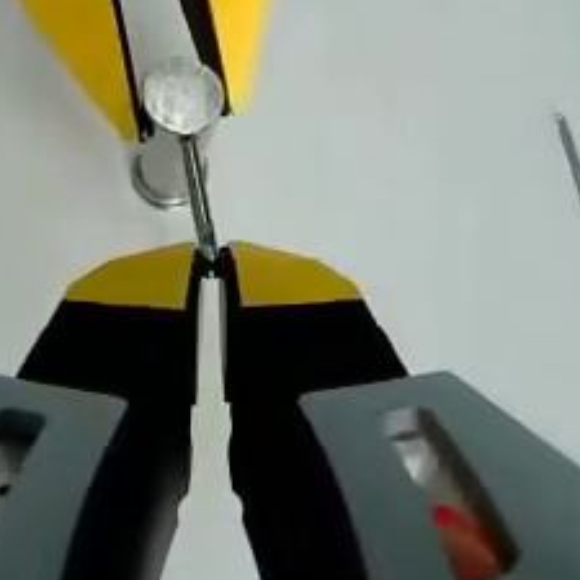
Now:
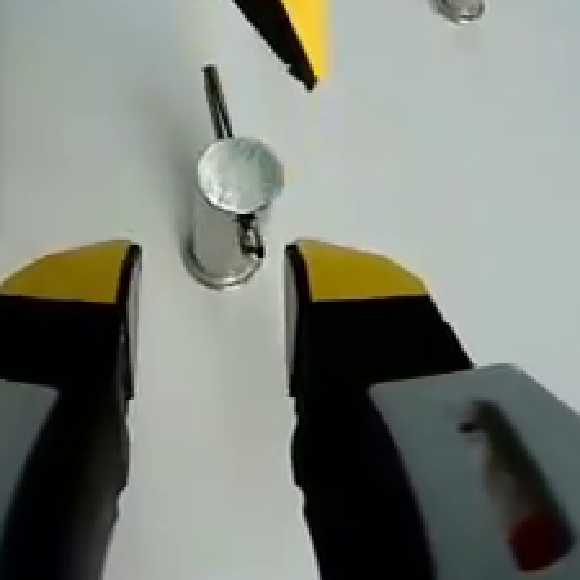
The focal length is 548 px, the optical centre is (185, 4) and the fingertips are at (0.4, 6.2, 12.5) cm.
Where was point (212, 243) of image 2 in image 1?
[158, 164]
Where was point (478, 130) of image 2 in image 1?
[425, 74]
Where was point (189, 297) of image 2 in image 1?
[135, 215]
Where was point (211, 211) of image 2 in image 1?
[157, 131]
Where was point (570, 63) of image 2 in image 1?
[527, 21]
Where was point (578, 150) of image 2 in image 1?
[524, 108]
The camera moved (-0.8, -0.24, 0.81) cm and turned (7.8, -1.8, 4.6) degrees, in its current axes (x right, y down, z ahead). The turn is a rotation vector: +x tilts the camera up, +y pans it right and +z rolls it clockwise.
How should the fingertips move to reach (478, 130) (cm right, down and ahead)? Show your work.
Match in image 1: (425, 74)
Lens distortion: too large to triangulate
Estimated depth ≈ 19.4 cm
Right of the camera ≈ 11.8 cm
Down from the camera ≈ 5.1 cm
From the fingertips = (right, down, depth) - fingertips = (11.8, 5.1, 19.4) - (0.4, 6.2, 12.5) = (11.4, -1.1, 6.9) cm
Would closing now pinch that exact spot? no
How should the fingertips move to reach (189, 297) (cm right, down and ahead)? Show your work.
Match in image 1: (135, 215)
Lens distortion: too large to triangulate
Estimated depth ≈ 15.4 cm
Right of the camera ≈ 0.1 cm
Down from the camera ≈ 9.2 cm
From the fingertips = (right, down, depth) - fingertips = (0.1, 9.2, 15.4) - (0.4, 6.2, 12.5) = (-0.3, 3.0, 2.9) cm
Would closing now pinch that exact spot? no
